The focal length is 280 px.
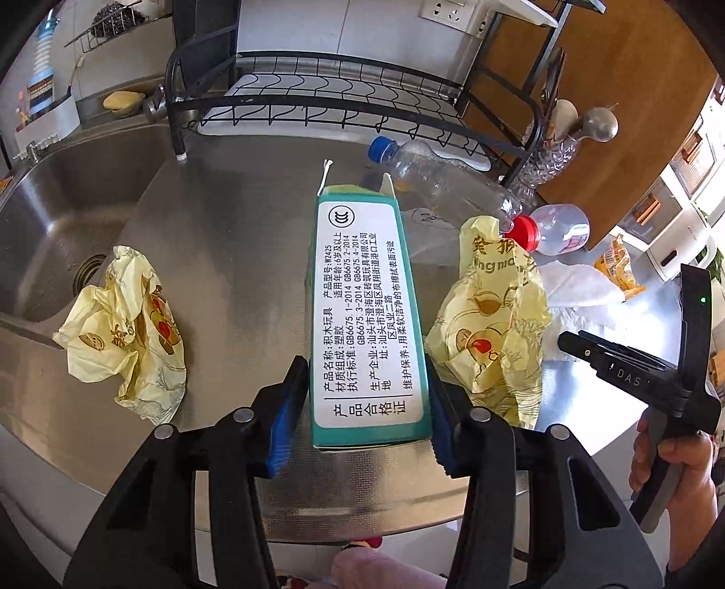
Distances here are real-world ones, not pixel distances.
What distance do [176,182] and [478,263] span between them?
28.7 centimetres

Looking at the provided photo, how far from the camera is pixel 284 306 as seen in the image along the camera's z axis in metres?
0.18

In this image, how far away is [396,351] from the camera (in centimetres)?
9.7

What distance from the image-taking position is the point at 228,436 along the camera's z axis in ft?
0.21

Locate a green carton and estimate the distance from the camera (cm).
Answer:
(366, 295), 10.7 cm

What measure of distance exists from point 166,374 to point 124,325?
0.123ft

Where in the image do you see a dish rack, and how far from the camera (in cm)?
(340, 99), 20.9 cm

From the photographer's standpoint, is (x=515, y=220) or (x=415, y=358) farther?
(x=515, y=220)

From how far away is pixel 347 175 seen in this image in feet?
0.89

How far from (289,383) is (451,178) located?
0.22 m

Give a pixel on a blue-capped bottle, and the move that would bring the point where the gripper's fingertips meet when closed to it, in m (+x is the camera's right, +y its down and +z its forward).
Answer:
(434, 176), offset (0.067, -0.143, 0.109)

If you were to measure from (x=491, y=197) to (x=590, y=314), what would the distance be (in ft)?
0.56

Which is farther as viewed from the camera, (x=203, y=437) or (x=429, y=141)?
(x=429, y=141)

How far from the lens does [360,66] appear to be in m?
0.36

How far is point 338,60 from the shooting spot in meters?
0.34

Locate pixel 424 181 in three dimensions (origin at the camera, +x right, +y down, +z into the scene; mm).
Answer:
(59, -106, 250)

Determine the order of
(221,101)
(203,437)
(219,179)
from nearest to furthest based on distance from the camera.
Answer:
1. (203,437)
2. (221,101)
3. (219,179)

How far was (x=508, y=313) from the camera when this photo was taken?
0.14m

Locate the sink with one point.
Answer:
[45,204]

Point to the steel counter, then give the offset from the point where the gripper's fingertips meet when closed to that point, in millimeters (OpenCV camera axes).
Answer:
(235,253), offset (-97, -64, 65)

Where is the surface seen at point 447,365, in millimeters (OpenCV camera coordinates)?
(42, 37, 132)

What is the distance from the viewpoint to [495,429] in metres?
0.07
